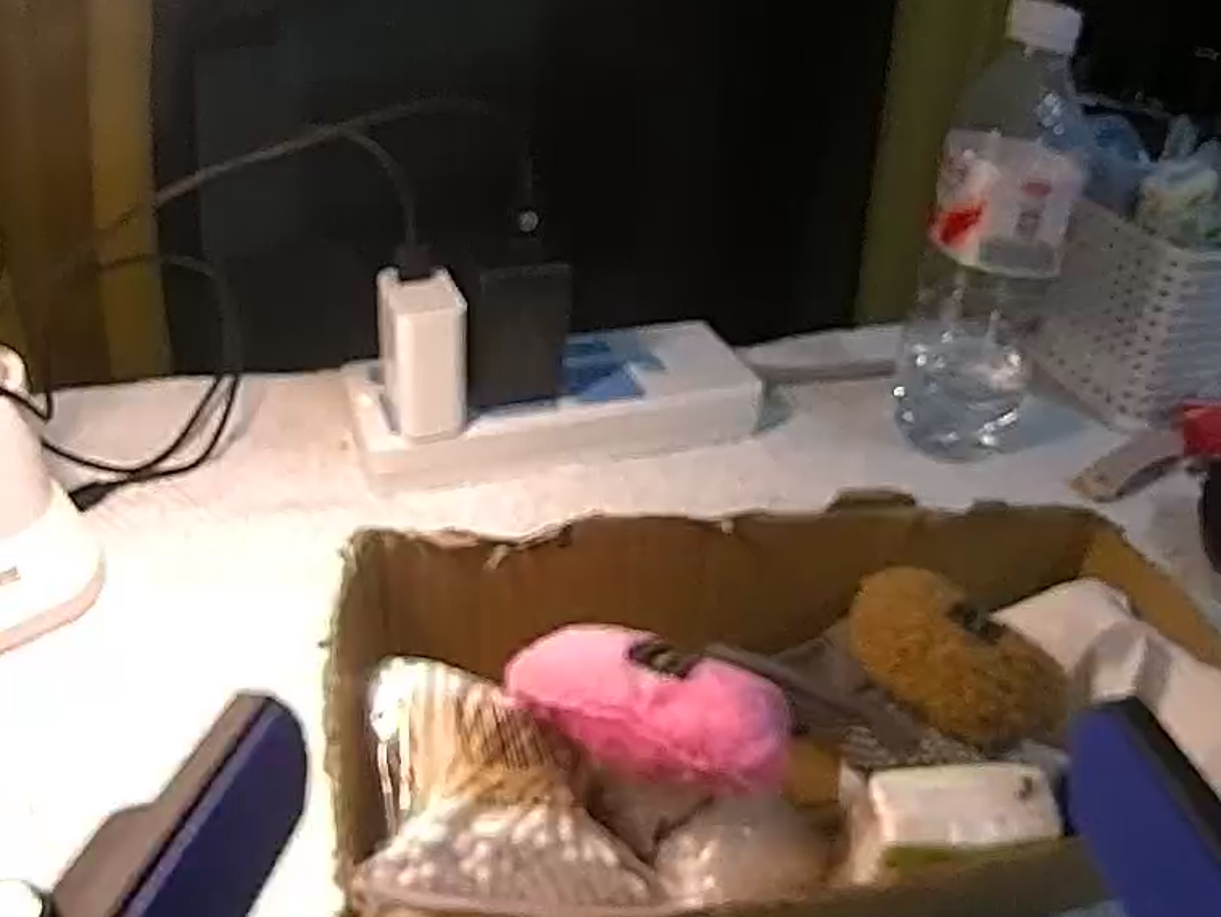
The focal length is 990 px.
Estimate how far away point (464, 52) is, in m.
0.82
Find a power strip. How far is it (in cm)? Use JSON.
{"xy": [575, 410], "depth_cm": 42.9}
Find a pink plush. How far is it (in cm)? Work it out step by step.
Position in the image: (658, 700)
Endpoints: (512, 659), (787, 760)
Span in pixels = sqrt((787 - 512)**2 + (760 - 659)**2) = 293 px
Physical span ~ 7.4 cm
Depth = focal length * physical span / span in pixels = 990 * 7.4 / 293 = 25.0 cm
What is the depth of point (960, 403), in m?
0.47
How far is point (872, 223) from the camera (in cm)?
106.8
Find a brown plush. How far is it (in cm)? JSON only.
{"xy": [954, 656], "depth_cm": 26.0}
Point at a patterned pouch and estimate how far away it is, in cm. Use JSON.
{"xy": [461, 751], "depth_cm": 22.8}
